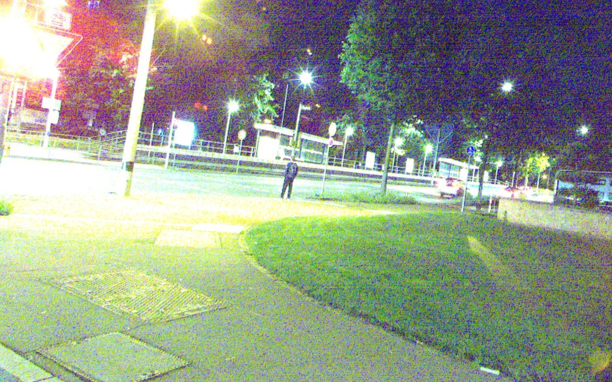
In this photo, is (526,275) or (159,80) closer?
(526,275)

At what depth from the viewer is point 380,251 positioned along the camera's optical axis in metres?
6.76

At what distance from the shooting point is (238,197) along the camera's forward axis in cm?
1884

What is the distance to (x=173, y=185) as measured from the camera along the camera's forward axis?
2112cm

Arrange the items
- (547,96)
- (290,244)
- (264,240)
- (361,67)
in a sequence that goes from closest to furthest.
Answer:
(290,244) < (264,240) < (361,67) < (547,96)

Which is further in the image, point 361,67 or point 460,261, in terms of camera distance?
point 361,67

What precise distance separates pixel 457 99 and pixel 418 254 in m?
19.3

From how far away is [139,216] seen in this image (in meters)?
10.4

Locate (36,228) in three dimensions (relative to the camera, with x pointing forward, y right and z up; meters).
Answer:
(8.11, -4.04, -0.53)

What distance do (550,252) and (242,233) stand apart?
5458 mm

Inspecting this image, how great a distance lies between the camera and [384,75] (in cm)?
2273

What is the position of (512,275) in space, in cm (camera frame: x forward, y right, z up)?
(554, 245, -97)

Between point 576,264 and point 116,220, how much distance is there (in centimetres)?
793

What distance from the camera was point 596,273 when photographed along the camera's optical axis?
5428 millimetres

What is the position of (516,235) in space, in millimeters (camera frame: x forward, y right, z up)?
(6777, 3052, -628)

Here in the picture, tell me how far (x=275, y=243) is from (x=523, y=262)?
380 cm

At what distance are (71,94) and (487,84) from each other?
4051cm

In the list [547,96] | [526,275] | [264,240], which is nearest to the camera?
[526,275]

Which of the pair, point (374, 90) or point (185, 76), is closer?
point (374, 90)

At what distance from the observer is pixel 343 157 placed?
7424 centimetres

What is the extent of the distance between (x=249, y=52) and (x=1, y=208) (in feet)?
169

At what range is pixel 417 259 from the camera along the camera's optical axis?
20.6 ft

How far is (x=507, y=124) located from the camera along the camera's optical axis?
34.2 m
